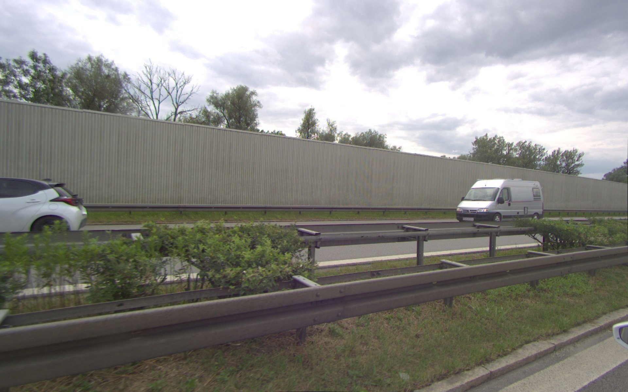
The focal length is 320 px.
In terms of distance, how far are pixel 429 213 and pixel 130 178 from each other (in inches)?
703

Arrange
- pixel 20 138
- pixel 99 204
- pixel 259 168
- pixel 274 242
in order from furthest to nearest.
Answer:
1. pixel 259 168
2. pixel 20 138
3. pixel 99 204
4. pixel 274 242

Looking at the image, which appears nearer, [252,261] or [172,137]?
[252,261]

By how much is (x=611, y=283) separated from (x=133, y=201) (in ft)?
33.6

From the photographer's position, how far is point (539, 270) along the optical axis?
14.2 feet

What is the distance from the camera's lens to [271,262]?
2.55 m

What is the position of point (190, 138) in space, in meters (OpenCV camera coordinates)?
(-6.23, -2.81, 15.88)

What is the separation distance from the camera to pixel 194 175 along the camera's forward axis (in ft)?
52.7

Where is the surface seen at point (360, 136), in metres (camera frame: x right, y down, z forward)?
(8.24, -11.04, 59.80)

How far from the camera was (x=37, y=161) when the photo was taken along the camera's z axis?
42.6 ft

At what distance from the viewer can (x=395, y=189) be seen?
23.1m

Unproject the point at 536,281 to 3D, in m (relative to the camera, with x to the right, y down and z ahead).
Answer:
(3.43, 1.24, 5.02)

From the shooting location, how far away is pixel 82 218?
25.4 feet

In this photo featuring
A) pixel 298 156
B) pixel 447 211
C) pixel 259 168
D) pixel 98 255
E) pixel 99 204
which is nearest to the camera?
pixel 98 255

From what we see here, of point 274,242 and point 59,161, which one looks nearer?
point 274,242

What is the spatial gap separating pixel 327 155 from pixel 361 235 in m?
15.8

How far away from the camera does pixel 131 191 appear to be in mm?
8368

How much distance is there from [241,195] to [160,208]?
28.2ft

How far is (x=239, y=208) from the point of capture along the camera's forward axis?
15499 millimetres

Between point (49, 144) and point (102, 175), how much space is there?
213 centimetres

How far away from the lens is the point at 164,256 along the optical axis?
2.92 metres

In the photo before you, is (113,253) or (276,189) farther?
(276,189)

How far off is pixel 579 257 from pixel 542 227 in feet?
5.53
